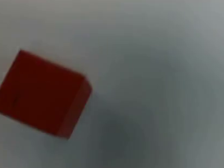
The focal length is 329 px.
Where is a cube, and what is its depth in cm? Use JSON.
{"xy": [39, 94], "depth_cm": 23.6}
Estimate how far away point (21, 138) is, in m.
0.281
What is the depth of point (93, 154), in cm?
28.3
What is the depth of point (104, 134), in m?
0.287
